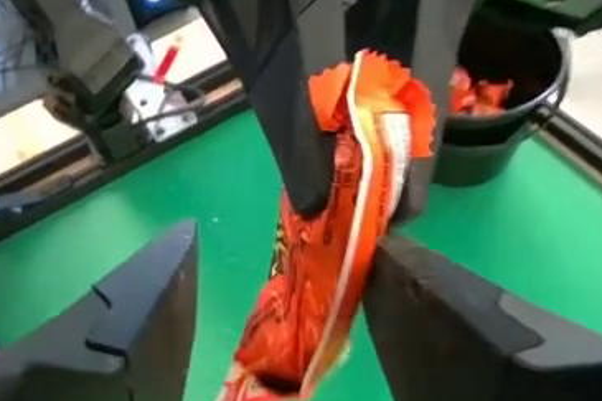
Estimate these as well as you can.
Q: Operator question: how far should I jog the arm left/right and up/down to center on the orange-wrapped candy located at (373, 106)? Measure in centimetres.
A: right: 1.4 cm, then up: 3.0 cm
